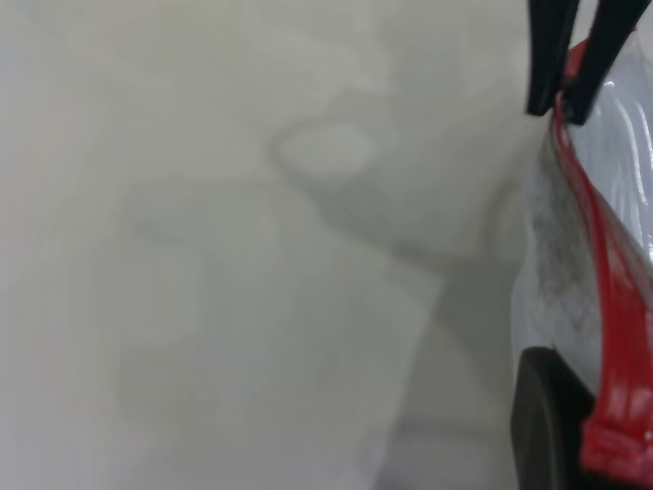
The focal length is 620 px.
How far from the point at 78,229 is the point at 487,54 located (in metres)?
0.247

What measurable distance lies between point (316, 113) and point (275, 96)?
0.026 metres

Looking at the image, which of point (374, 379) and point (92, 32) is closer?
point (374, 379)

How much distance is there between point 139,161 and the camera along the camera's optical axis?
320 millimetres

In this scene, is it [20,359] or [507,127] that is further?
[507,127]

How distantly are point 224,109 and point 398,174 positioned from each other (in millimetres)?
102

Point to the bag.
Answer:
[612,439]

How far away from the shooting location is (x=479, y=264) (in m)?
0.298

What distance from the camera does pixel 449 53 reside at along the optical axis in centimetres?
37.1

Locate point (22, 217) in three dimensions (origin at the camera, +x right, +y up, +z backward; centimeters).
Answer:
(-14.6, 1.6, -29.7)

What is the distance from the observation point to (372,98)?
35.1cm

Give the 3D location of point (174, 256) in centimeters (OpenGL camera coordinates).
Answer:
(-7.5, -0.2, -29.6)

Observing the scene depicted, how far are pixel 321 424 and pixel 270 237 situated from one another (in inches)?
3.70

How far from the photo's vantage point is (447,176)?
12.83 inches

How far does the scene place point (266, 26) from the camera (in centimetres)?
37.6

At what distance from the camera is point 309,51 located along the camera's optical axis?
0.368 metres

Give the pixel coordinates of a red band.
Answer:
(602, 296)

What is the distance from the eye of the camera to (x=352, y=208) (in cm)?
31.3
